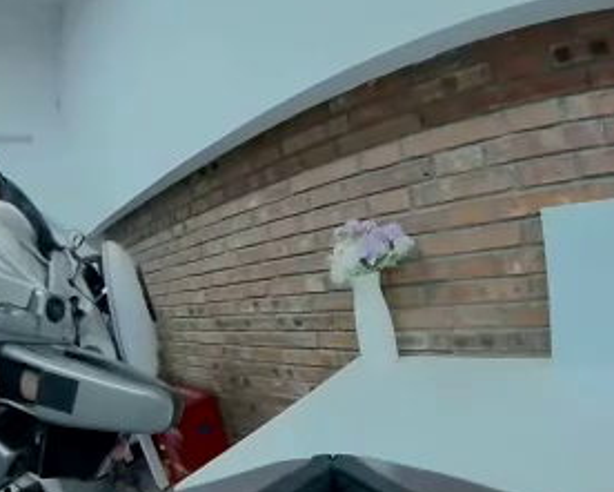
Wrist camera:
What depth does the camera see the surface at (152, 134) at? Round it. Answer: 125 cm.
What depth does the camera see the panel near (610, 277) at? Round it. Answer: 48 cm.
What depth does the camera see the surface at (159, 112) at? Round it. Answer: 121 cm.
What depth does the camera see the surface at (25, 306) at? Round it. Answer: 19 cm.
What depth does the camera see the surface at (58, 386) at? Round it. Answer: 15 cm.
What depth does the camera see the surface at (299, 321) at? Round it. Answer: 106 cm.
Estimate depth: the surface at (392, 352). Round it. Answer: 81 cm.
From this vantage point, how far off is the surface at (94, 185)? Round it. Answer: 168 cm.
